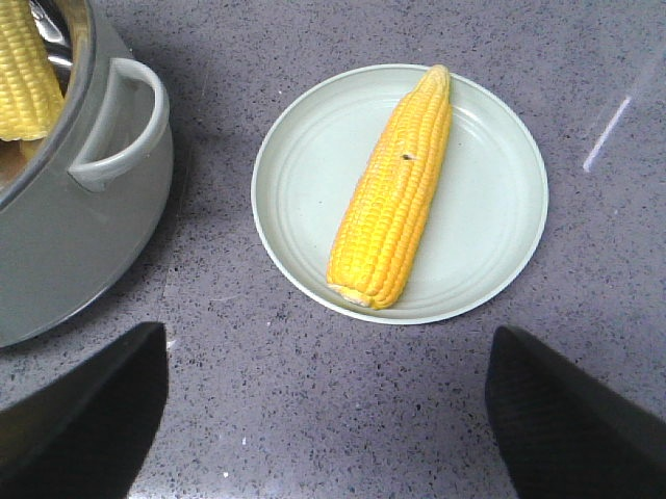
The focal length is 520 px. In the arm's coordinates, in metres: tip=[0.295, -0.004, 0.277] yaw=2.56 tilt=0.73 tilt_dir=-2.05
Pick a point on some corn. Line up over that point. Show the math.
Corn: pixel (380, 231)
Spot straight below the gripper: (357, 403)
Gap right in the picture ~ 0.015 m
Gap up in the picture ~ 0.096 m
Picture right, in the arm's axes = (cos(yaw), sin(yaw)) = (cos(2.56), sin(2.56)) = (-0.836, 0.549)
Picture up, in the arm's axes = (-sin(yaw), cos(yaw)) = (-0.549, -0.836)
Move = gap right * picture right + gap up * picture up = 0.015 * (-0.836, 0.549) + 0.096 * (-0.549, -0.836) = (-0.065, -0.072) m
Goal = tip + move = (0.295, -0.004) + (-0.065, -0.072) = (0.230, -0.076) m
Length of the move = sqrt((-0.065)**2 + (-0.072)**2) = 0.097 m
Lined up already (within 0.02 m)? 0.097 >= 0.02, so no
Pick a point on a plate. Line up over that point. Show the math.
Plate: pixel (486, 220)
Spot straight below the gripper: (357, 403)
Gap right in the picture ~ 0.087 m
Gap up in the picture ~ 0.118 m
Picture right, in the arm's axes = (cos(yaw), sin(yaw)) = (cos(2.56), sin(2.56)) = (-0.836, 0.549)
Picture up, in the arm's axes = (-sin(yaw), cos(yaw)) = (-0.549, -0.836)
Move = gap right * picture right + gap up * picture up = 0.087 * (-0.836, 0.549) + 0.118 * (-0.549, -0.836) = (-0.138, -0.051) m
Goal = tip + move = (0.295, -0.004) + (-0.138, -0.051) = (0.157, -0.055) m
Length of the move = sqrt((-0.138)**2 + (-0.051)**2) = 0.147 m
Lined up already (within 0.02 m)? 0.147 >= 0.02, so no
